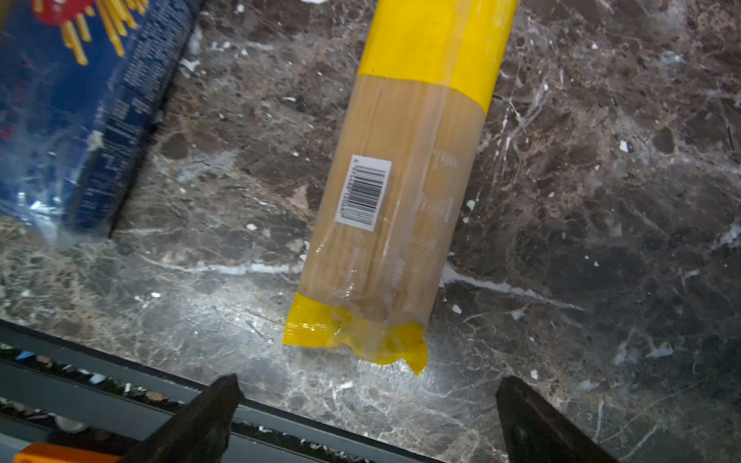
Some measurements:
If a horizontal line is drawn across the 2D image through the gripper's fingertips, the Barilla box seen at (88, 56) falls above it.
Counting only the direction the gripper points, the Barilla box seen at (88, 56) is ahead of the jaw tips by 0.10 m.
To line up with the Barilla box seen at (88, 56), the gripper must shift left.
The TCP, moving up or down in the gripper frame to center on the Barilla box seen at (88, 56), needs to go 0.11 m up.
